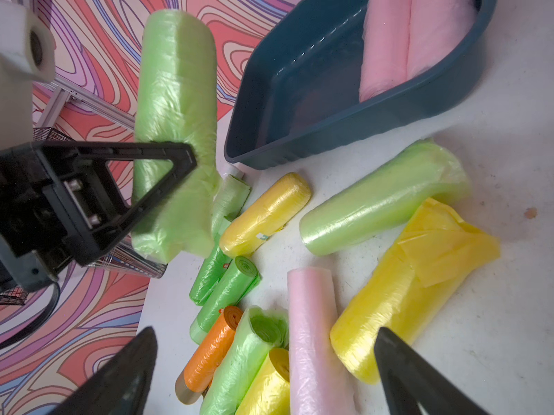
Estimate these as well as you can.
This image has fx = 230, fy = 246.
1. Let me know whether the spot at pixel 279,297 is farther from the camera than 0.2 m. (yes/no)
Yes.
2. Is the spot at pixel 198,286 more in the foreground than the spot at pixel 263,359? (yes/no)
No.
3. Which is farther away in this picture, the spot at pixel 536,70 or the spot at pixel 63,391?
The spot at pixel 63,391.
4. dist the spot at pixel 364,349 to the spot at pixel 63,391?
~0.793 m.
5. I'd like to know the distance between the spot at pixel 145,201 and the spot at pixel 279,297.
~0.221 m.
6. What is the distance between the camera and the spot at pixel 364,349?
~0.188 m.
7. Give me the range from the camera to the spot at pixel 145,201.
~0.150 m.
